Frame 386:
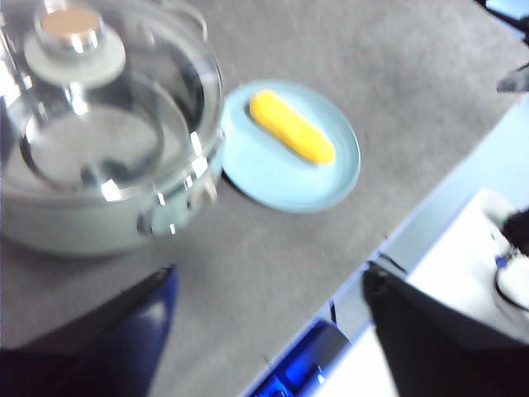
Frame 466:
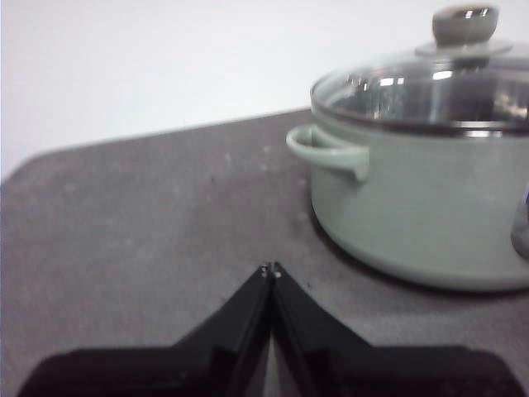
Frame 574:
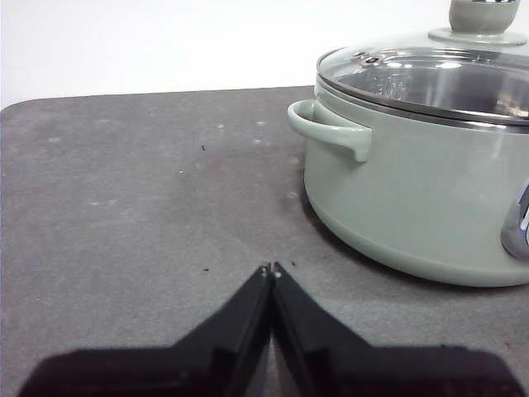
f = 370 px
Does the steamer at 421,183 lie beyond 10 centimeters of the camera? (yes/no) yes
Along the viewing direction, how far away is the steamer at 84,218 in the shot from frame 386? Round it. 29 centimeters
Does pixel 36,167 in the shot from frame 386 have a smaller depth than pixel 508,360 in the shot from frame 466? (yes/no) no
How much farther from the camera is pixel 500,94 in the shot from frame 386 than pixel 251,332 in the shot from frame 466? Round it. 58 centimeters
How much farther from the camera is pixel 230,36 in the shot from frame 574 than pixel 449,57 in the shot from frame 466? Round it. 44 centimeters
